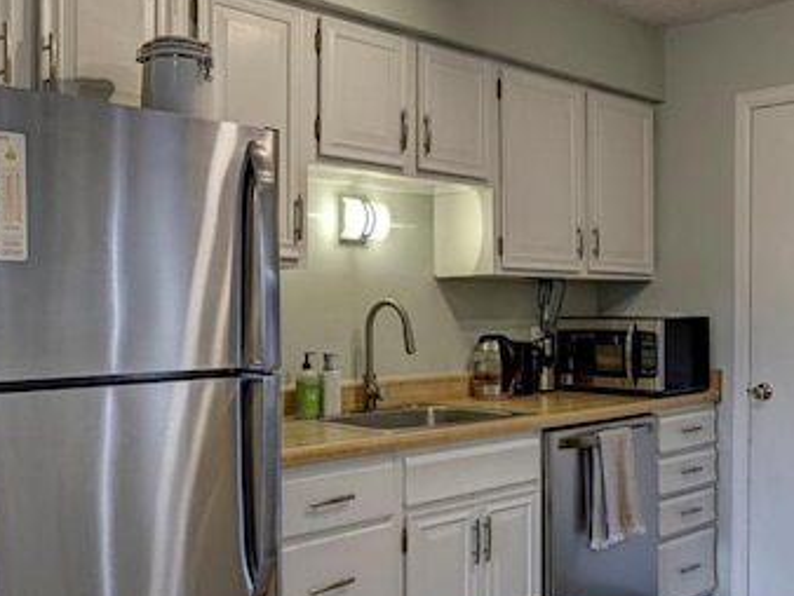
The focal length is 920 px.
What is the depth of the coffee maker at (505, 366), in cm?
355.1
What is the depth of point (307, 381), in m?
2.906
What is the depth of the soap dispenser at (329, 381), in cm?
292.2
